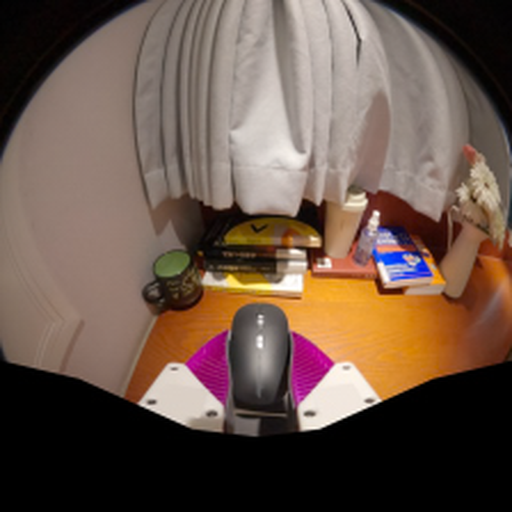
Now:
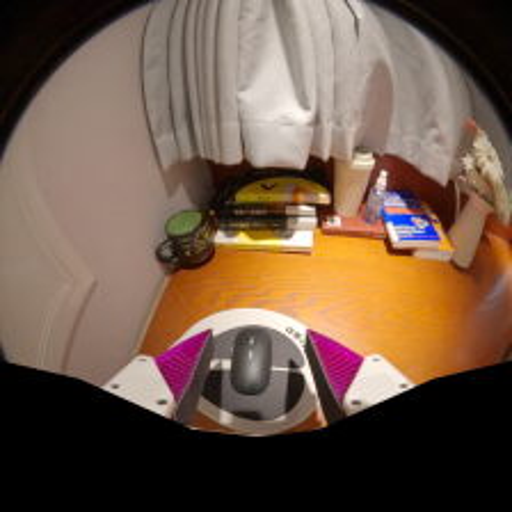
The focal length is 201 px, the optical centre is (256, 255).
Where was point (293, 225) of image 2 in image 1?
[283, 268]
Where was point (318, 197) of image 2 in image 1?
[309, 240]
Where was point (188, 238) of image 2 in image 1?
[176, 282]
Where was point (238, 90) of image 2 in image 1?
[231, 128]
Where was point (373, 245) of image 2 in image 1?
[364, 286]
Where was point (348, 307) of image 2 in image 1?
[338, 351]
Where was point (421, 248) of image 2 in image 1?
[413, 285]
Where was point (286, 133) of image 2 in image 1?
[279, 178]
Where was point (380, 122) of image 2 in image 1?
[375, 159]
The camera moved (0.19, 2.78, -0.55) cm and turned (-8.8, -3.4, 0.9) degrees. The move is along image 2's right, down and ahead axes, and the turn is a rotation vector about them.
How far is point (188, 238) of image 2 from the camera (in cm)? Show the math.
In image 1: (176, 282)
Lens distortion: too large to triangulate
Depth by eye ≈ 35.9 cm
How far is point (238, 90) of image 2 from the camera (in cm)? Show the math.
In image 1: (231, 128)
Lens distortion: too large to triangulate
Depth by eye ≈ 21.5 cm
